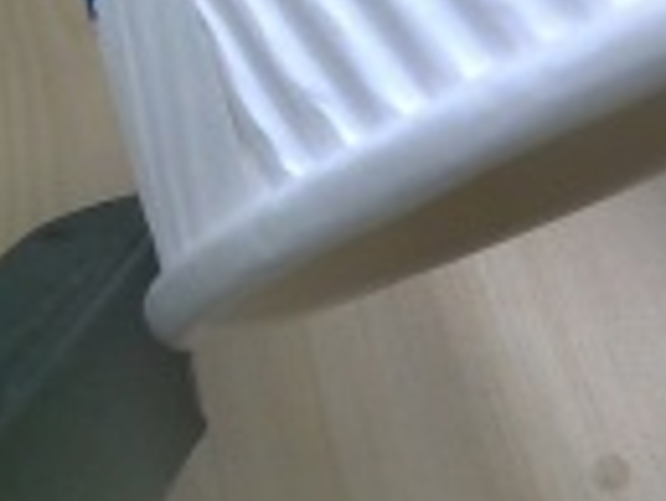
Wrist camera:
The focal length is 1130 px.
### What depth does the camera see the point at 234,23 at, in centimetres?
That's 6.6 centimetres.

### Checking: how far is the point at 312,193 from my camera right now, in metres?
Approximately 0.063 metres.

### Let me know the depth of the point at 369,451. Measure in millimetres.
Maybe 196 millimetres.

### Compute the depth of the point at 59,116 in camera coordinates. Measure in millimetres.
Depth: 274 millimetres.

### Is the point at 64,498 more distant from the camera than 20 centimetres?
No.

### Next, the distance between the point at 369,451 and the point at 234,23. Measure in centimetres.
I get 13.9 centimetres.

